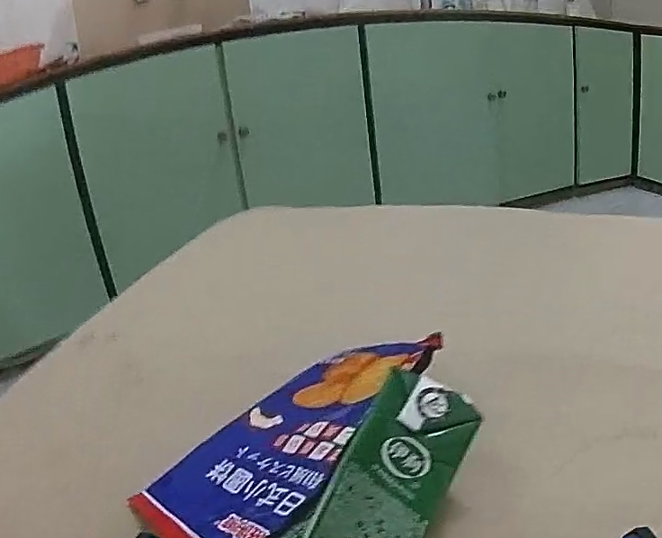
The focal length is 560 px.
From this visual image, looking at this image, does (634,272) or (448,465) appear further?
(634,272)

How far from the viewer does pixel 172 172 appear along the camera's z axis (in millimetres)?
1484

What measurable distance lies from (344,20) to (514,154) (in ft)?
2.655

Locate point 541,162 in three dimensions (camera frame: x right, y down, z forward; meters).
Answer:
(0.790, -0.435, 2.005)

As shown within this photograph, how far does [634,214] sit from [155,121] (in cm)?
175.1

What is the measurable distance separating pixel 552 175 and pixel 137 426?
6.839ft

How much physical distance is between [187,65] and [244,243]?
1110mm

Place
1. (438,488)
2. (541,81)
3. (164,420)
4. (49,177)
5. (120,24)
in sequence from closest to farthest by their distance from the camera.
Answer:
(438,488), (164,420), (49,177), (120,24), (541,81)

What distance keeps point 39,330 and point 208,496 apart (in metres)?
1.474

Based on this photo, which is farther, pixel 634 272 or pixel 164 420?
pixel 634 272

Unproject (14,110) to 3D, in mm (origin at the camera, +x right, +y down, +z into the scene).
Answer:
(-817, -445, 1227)

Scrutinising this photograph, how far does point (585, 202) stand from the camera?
6.910 feet

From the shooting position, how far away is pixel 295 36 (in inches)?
59.16

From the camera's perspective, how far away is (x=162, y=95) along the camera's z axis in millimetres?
1404

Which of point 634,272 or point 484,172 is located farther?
point 484,172

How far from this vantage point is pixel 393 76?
5.440 feet

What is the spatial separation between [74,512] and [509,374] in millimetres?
212

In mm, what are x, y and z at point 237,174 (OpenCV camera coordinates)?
(-271, -278, 1568)

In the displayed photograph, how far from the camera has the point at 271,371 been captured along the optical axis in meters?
0.287

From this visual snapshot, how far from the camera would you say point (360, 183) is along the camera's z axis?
1740mm

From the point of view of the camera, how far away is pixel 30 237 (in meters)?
1.345

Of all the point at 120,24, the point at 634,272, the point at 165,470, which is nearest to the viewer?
the point at 165,470

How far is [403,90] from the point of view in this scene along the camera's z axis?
168.5cm
